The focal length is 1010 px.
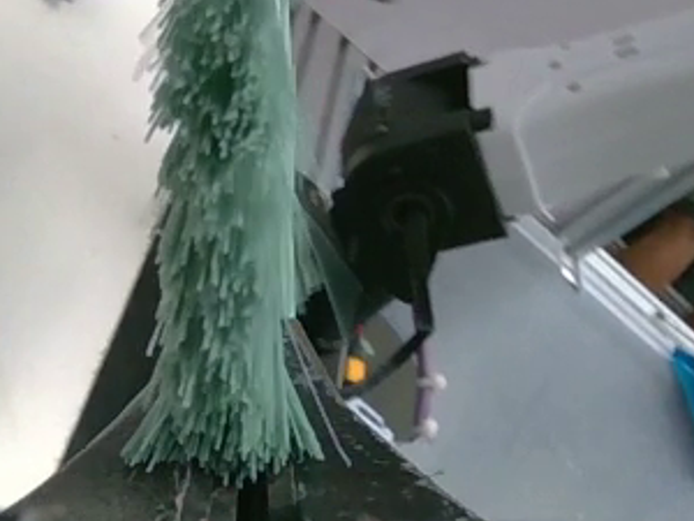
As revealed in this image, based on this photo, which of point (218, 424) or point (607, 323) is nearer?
point (218, 424)

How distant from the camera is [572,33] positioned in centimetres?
76.0

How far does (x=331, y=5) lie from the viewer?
77.6 centimetres

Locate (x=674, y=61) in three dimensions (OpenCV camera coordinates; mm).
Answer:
(129, -78, 403)

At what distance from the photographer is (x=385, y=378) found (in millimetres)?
559

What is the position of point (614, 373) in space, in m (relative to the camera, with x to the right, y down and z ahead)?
(0.209, 0.089, 0.802)

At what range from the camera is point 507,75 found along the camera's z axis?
43.5cm

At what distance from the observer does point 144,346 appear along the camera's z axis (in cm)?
44.1

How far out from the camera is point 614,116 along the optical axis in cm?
41.6

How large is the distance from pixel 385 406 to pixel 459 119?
0.185m

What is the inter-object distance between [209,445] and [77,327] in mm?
337

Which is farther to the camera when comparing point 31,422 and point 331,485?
point 31,422

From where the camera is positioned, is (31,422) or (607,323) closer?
(31,422)

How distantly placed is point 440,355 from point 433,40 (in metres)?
0.275

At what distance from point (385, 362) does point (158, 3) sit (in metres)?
0.262

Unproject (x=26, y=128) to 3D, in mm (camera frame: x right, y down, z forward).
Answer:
(-149, -61, 460)

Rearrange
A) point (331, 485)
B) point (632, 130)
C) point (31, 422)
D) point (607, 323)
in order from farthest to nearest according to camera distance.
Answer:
point (607, 323)
point (632, 130)
point (31, 422)
point (331, 485)

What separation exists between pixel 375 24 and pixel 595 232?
0.250 m

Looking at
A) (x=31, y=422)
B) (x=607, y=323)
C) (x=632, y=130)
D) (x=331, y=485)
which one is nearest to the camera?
(x=331, y=485)

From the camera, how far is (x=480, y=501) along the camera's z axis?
564 mm

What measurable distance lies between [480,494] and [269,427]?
493mm

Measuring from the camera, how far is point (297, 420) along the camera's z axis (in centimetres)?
9.9

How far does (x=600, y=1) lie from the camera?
0.743 metres
